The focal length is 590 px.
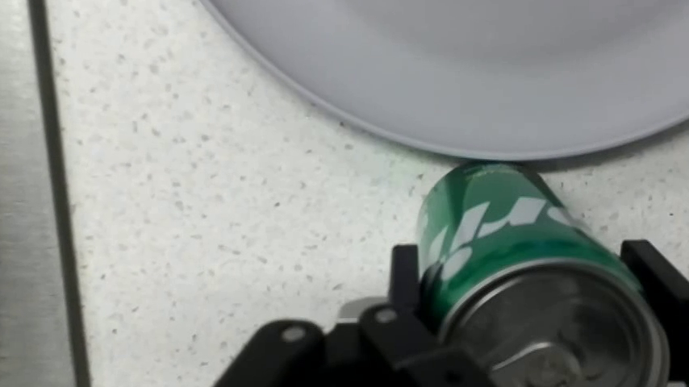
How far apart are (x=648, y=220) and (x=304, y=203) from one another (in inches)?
5.27

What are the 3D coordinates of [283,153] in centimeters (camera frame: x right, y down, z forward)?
(-2.3, -1.5, 23.1)

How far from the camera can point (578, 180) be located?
0.218m

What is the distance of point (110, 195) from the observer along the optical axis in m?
0.243

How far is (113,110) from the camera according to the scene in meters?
0.237

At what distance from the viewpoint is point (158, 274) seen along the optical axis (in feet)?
0.810

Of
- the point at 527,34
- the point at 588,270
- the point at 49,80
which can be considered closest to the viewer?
the point at 588,270

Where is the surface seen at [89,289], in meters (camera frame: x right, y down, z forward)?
(-0.102, 0.039, 0.252)

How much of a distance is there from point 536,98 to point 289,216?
4.09 inches

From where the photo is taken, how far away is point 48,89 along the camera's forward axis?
9.34 inches

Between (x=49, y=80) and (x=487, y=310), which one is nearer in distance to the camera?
(x=487, y=310)

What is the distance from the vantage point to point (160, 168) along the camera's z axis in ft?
0.783

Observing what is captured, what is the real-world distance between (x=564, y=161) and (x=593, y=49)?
0.042m

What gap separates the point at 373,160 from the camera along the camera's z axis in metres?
0.227

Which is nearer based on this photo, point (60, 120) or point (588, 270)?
point (588, 270)

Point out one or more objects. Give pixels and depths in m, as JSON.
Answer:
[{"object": "plate", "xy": [505, 123], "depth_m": 0.211}, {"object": "can", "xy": [514, 227], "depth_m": 0.147}]

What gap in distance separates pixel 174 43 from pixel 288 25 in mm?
45

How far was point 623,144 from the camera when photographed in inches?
8.38
